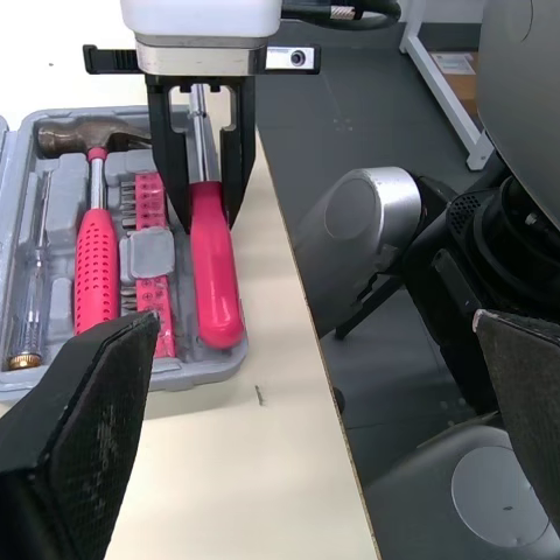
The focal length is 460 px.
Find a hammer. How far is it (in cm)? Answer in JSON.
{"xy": [95, 137], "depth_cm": 28.7}
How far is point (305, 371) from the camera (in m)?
0.231
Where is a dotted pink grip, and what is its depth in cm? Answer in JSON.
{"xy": [97, 253], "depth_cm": 23.6}
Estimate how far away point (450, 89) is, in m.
1.533
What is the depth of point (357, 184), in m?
0.386
